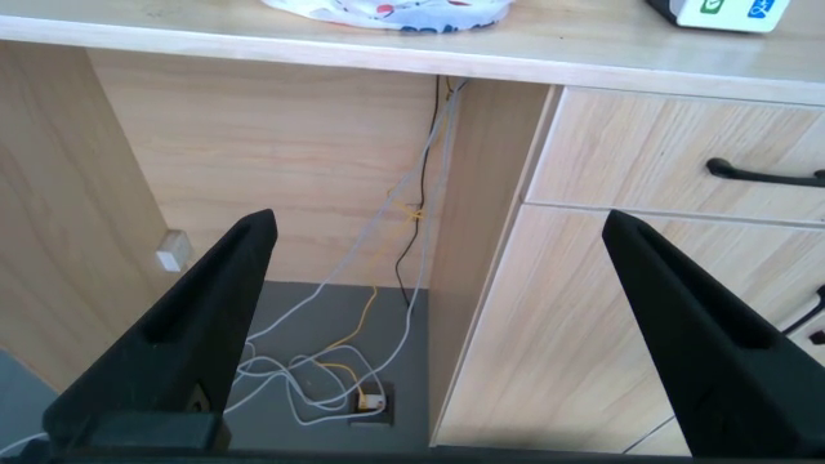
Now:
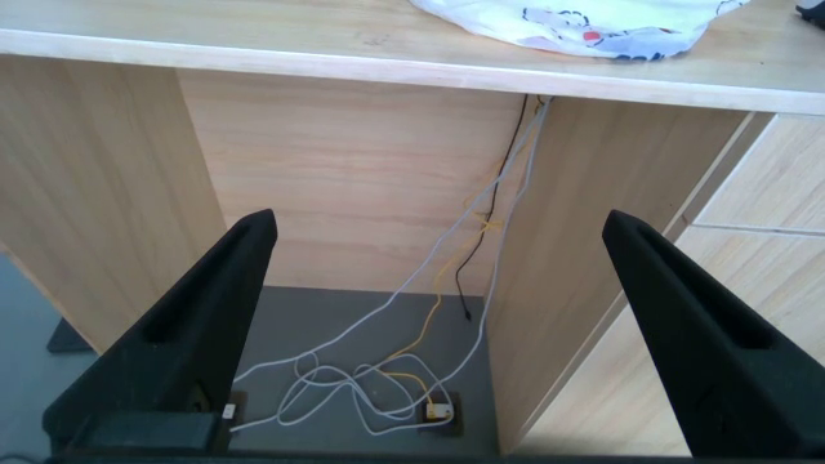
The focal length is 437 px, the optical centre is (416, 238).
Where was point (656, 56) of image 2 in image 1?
[448, 28]
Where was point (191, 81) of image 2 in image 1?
[105, 69]
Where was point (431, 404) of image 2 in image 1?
[362, 394]
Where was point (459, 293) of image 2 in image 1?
[400, 285]
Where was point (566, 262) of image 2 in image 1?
[464, 248]
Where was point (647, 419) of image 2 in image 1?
[556, 407]
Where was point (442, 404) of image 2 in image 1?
[375, 394]
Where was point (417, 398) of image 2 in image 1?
[348, 389]
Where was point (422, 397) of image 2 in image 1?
[352, 387]
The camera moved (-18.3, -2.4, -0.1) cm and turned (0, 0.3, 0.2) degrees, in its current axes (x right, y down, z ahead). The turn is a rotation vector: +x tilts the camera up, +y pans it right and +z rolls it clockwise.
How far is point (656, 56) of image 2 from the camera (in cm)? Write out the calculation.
In image 1: (448, 28)
Lens distortion: small
With the camera's turn undone = (448, 28) rotated by (0, -0.3, -0.2) degrees = (445, 28)
Parallax in x = 445 - 656 = -211 px
Pixels from centre = 445 - 416 = 29 px
Depth = (focal length * move right - pixels from centre * move ahead) / parallax = (437 * (-18.3) - 29 * (-0.1)) / (-211) = (-7997.1 - (-2.9)) / (-211) = -7994.2 / (-211) = 37.9 cm
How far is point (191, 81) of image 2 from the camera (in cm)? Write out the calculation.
In image 1: (105, 69)
Lens distortion: small
With the camera's turn undone = (105, 69) rotated by (0, -0.3, -0.2) degrees = (101, 69)
Parallax in x = 101 - 191 = -90 px
Pixels from centre = 101 - 416 = -315 px
Depth = (focal length * move right - pixels from centre * move ahead) / parallax = (437 * (-18.3) - (-315) * (-0.1)) / (-90) = (-7997.1 - 31.5) / (-90) = -8028.6 / (-90) = 89.2 cm
